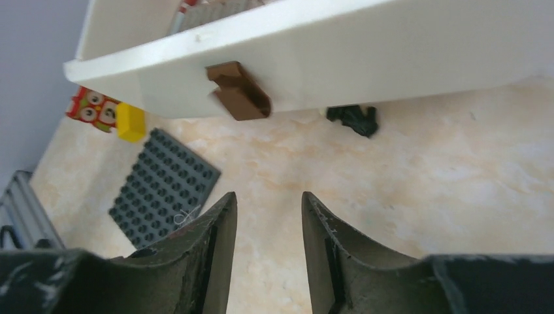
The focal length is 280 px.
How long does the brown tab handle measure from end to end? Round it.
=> Around 0.04 m
